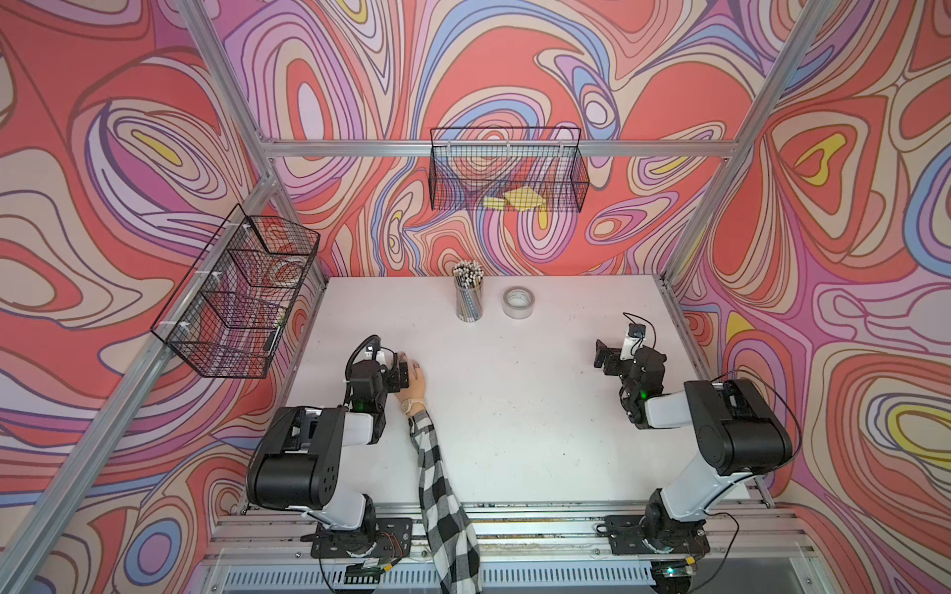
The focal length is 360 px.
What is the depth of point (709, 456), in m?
0.508
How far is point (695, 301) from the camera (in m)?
1.128
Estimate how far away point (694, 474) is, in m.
0.575
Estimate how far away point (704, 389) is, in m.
0.536
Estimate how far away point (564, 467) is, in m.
0.849
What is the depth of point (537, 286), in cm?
123.0
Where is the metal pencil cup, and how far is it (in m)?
(469, 277), 0.985 m
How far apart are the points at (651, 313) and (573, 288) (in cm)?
25.0
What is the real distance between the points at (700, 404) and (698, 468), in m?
0.115
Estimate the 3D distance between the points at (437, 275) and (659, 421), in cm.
82.6
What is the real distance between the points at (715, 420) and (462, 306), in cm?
70.6
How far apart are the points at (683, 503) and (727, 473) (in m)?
0.142
